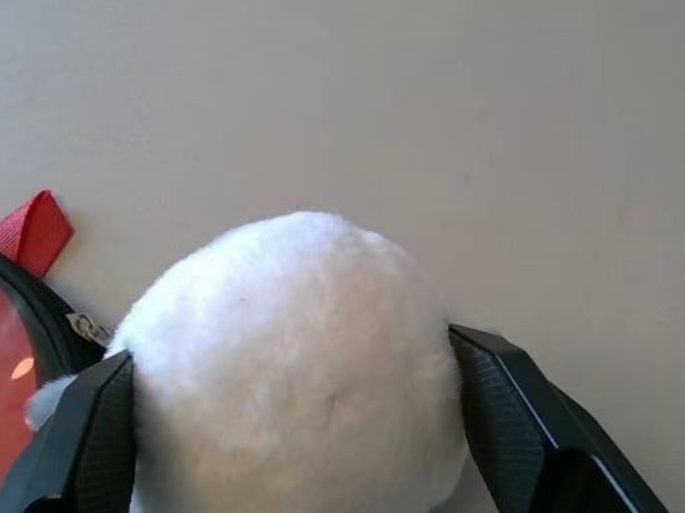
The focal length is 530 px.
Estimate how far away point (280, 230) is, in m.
0.133
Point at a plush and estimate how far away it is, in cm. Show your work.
Pixel: (293, 394)
Edges: (137, 403), (455, 360)
Size in pixels = sqrt((455 - 137)**2 + (403 - 360)**2) = 321 px
Real size ~ 7.5 cm
Depth = focal length * real size / size in pixels = 530 * 7.5 / 321 = 12.4 cm
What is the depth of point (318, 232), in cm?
13.1
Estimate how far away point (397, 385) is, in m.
0.121
